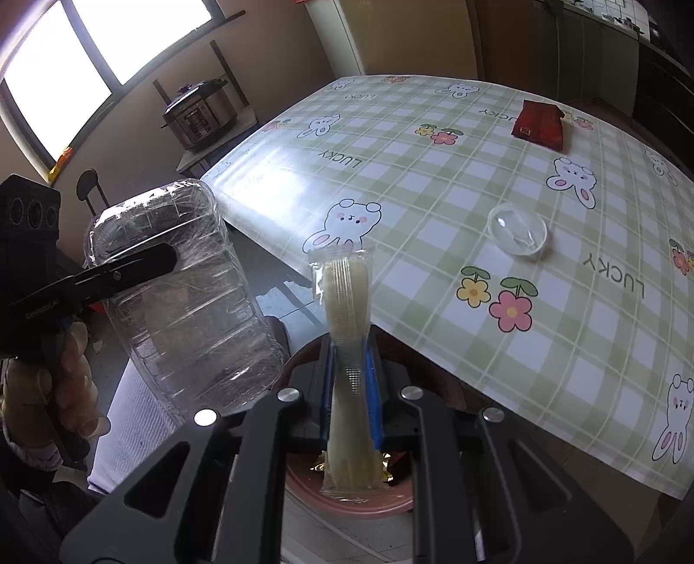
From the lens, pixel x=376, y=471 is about 9.5 cm away.
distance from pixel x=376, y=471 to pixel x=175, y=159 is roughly 158.6 cm
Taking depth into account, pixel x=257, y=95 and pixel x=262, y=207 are 112.3 cm apart.
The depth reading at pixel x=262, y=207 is 38.5 cm.
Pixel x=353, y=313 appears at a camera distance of 11.9 cm.
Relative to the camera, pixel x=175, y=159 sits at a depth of 113.0 cm.
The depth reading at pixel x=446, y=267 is 23.9 cm.
